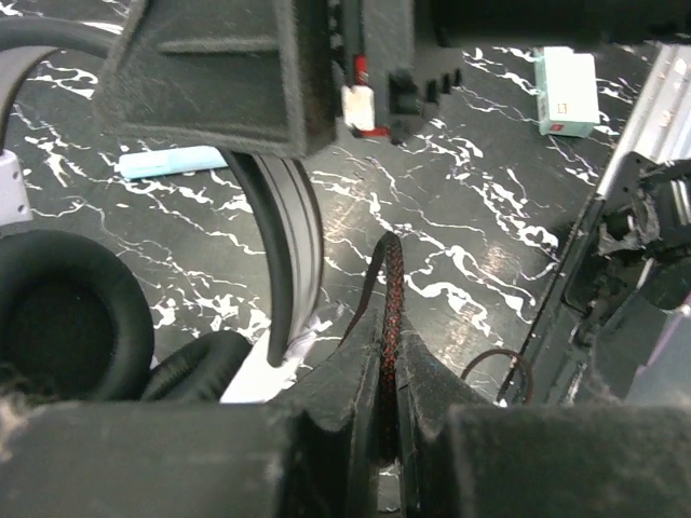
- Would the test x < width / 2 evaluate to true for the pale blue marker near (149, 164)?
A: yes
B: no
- A: yes
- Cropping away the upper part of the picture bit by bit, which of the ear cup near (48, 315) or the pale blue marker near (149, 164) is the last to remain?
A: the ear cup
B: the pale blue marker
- A: the ear cup
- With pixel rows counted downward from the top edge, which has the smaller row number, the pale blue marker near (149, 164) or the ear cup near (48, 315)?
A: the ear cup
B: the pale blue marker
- B: the pale blue marker
